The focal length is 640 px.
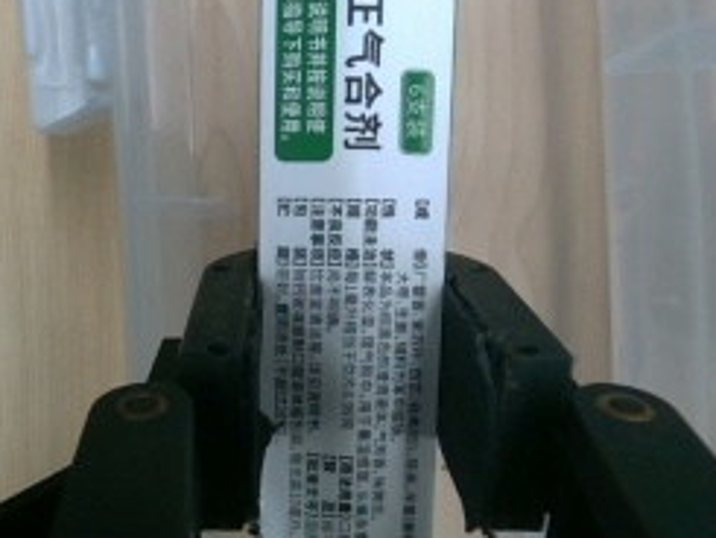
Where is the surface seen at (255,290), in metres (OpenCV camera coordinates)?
(-0.015, 0.003, 0.093)

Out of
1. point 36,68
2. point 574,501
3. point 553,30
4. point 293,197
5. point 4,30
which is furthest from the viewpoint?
point 553,30

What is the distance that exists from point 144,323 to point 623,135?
20.7cm

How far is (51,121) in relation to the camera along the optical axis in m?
0.178

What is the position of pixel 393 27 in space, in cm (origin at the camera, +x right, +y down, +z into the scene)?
(0.5, -3.4, 9.1)

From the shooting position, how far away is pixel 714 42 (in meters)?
0.272

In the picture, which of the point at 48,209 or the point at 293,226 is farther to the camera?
the point at 48,209

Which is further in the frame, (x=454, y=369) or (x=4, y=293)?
(x=4, y=293)

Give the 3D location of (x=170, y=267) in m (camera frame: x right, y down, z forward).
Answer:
(-0.075, -0.001, 0.247)

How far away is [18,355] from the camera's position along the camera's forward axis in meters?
0.240

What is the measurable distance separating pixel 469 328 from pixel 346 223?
2.3 centimetres

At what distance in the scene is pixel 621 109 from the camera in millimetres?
268

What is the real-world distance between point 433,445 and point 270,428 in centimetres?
2.5

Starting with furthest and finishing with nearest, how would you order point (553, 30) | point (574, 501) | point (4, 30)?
point (553, 30) → point (4, 30) → point (574, 501)

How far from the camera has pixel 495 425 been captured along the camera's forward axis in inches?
3.06

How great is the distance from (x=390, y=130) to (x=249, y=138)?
16.6cm

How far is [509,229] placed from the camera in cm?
26.3

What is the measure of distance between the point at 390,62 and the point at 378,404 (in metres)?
0.050

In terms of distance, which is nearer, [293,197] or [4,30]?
[293,197]

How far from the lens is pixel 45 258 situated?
0.240 metres

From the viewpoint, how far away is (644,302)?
0.273 metres

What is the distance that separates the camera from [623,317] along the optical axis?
27.2 cm
